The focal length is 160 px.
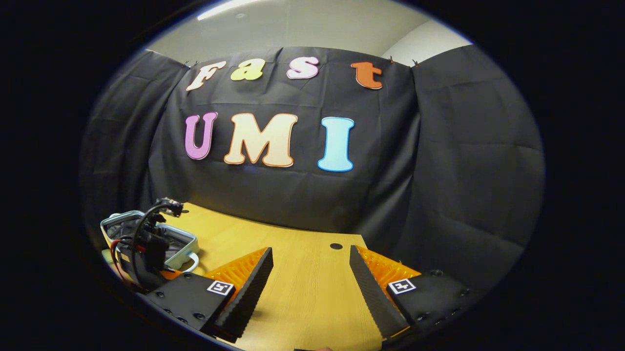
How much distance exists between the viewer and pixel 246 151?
76.7cm

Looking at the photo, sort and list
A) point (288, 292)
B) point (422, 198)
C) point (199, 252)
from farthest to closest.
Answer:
point (422, 198) → point (199, 252) → point (288, 292)

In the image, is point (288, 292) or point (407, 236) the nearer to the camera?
point (288, 292)

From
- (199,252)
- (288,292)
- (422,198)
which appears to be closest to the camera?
(288,292)

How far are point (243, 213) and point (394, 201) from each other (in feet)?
2.876

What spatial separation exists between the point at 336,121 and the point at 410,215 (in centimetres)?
75.3

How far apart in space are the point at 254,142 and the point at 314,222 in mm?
583

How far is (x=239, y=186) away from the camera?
78.3 cm

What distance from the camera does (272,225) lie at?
2.616 feet

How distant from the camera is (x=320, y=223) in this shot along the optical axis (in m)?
0.817

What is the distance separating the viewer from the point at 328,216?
813 millimetres

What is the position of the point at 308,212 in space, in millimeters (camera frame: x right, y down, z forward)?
(-22, 199, 805)

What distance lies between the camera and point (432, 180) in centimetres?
65.5

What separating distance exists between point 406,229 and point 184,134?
1592mm

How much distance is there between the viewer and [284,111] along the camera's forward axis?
2.542 ft

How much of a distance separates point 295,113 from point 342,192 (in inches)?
21.36

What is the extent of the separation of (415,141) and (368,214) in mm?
582

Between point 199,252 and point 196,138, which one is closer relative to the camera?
point 199,252

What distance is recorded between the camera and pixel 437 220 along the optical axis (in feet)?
1.903

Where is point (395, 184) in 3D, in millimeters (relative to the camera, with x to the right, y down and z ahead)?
(473, 29, 813)

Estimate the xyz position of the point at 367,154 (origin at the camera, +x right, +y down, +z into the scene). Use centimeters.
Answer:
(28.6, -15.1, 77.9)

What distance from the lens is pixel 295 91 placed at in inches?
30.42

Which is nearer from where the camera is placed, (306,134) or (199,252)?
(199,252)
